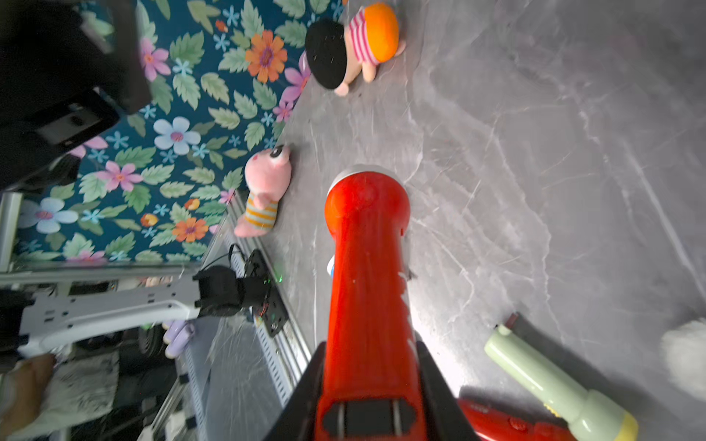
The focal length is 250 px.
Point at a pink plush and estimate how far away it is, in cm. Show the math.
Pixel: (268, 167)
Edges: (257, 235), (272, 148)
Span in the image = √((272 - 257)² + (235 - 148)²) = 88 px
Real span ≈ 18.8 cm
Distance from the camera = focal length × real span / span in the image = 250 × 18.8 / 88 = 53.4 cm
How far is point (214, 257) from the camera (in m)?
0.764
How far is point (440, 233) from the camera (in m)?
0.355
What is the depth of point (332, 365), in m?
0.065
